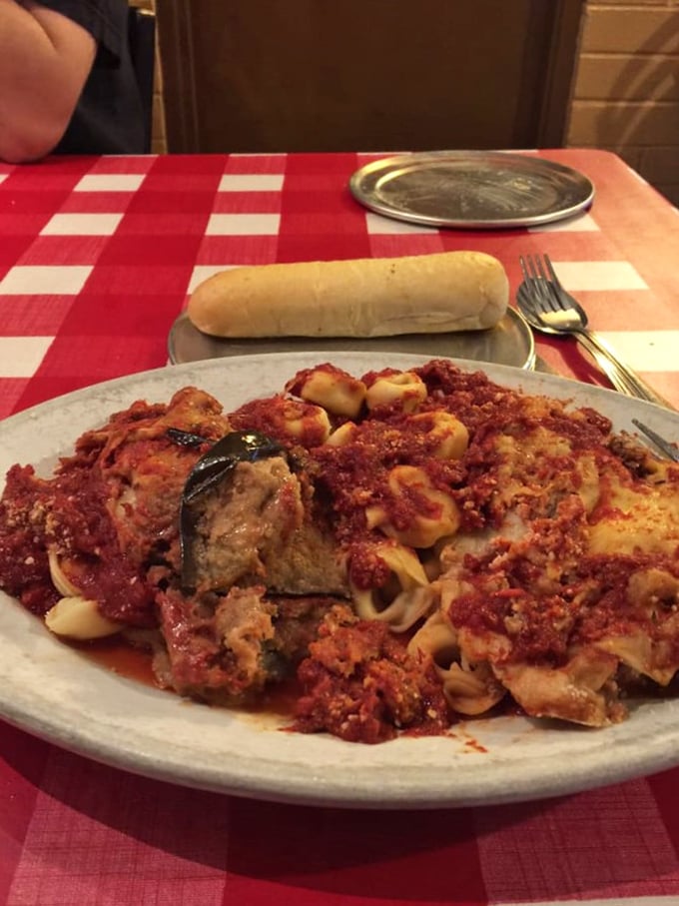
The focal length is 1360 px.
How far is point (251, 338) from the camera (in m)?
0.716
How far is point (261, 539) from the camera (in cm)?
49.3
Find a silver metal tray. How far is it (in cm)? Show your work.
Position in the image: (431, 345)
Edges: (168, 345), (533, 345)
Apparent size = 533 - 168 = 365 px
Real size ≈ 19.2 cm
Distance = focal length × real size / apparent size = 1360 × 19.2 / 365 = 71.5 cm
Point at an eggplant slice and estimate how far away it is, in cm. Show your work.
Position in the image: (254, 524)
Edges: (198, 460), (334, 594)
Apparent size = √((334 - 198)² + (594 - 460)²) = 191 px
Real size ≈ 7.0 cm
Distance = focal length × real size / apparent size = 1360 × 7.0 / 191 = 49.8 cm
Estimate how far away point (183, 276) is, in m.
0.799
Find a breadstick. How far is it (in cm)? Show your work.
Position in the image: (352, 297)
Edges: (188, 309), (508, 288)
Apparent size = √((508 - 188)² + (309 - 288)²) = 321 px
Real size ≈ 16.9 cm
Distance = focal length × real size / apparent size = 1360 × 16.9 / 321 = 71.6 cm
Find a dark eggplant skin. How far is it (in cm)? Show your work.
Position in the image: (213, 476)
Edges: (183, 588), (247, 431)
Apparent size = √((247 - 183)² + (588 - 431)²) = 170 px
Real size ≈ 6.2 cm
Distance = focal length × real size / apparent size = 1360 × 6.2 / 170 = 49.6 cm
